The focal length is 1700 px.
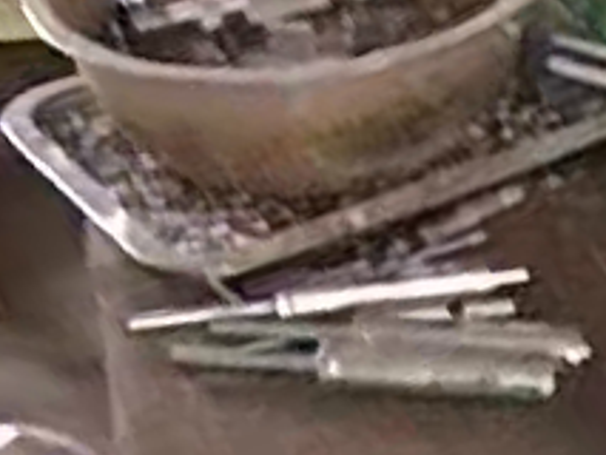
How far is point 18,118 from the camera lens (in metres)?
0.750

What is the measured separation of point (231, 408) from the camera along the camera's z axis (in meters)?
0.635

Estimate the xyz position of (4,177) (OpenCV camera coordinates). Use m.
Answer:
(-0.263, -0.045, 1.543)

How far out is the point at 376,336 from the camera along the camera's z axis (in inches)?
25.53

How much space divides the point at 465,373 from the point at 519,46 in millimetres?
185

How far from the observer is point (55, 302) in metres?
1.590

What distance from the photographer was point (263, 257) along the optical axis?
2.217 feet

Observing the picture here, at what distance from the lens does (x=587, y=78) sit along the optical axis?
2.361ft

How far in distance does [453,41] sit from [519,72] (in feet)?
0.395

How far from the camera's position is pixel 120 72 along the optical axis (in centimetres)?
66.3

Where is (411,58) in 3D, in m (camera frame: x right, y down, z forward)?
(0.041, -0.065, 0.648)

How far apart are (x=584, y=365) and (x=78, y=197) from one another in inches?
8.65

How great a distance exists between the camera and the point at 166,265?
0.671 m

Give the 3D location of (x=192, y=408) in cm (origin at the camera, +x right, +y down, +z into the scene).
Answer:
(-4.0, 6.7, 64.0)

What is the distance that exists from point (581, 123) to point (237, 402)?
20.9cm

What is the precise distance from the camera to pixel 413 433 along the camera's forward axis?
0.615 meters

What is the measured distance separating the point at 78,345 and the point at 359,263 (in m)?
0.946

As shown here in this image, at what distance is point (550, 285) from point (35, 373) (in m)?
1.025
